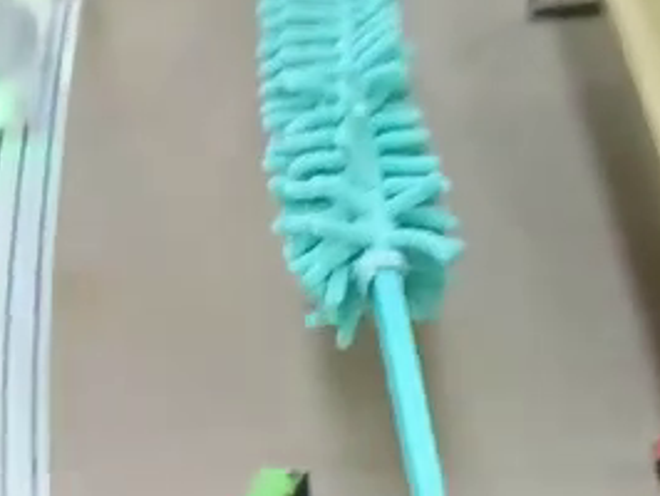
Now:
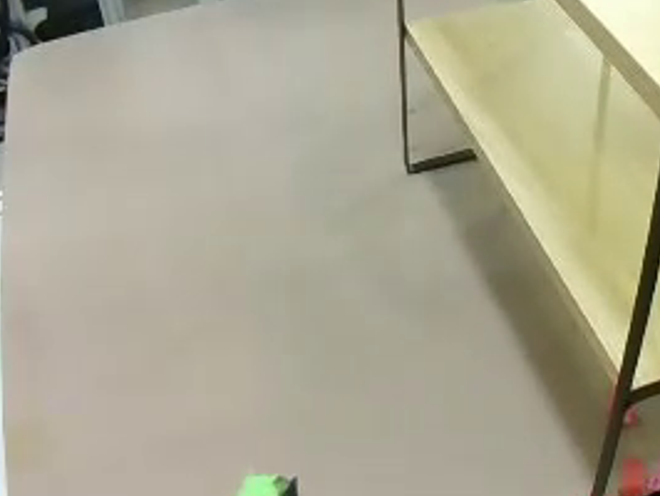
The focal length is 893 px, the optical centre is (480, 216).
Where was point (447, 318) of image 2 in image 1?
[549, 200]
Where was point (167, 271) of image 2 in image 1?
[250, 98]
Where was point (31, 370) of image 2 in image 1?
[90, 196]
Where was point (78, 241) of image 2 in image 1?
[157, 51]
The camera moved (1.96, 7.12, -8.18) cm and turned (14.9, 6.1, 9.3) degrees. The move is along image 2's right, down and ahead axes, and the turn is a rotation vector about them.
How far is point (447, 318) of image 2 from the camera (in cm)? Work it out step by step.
Match in image 1: (549, 200)
Lens distortion: small
With the camera's turn undone = (549, 200) rotated by (-14.9, -6.1, -9.3) degrees = (470, 432)
Parallax in y = 432 - 318 = 114 px
Pixels from centre = 432 - 216 = 216 px
Depth = (focal length * move down - pixels from centre * move ahead) / parallax = (893 * 7.12 - 216 * (-8.18)) / 114 = (6358.16 - (-1766.88)) / 114 = 8125.04 / 114 = 71.3 cm
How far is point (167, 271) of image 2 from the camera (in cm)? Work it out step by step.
Match in image 1: (250, 98)
Lens distortion: too large to triangulate
Depth by eye ≈ 74.4 cm
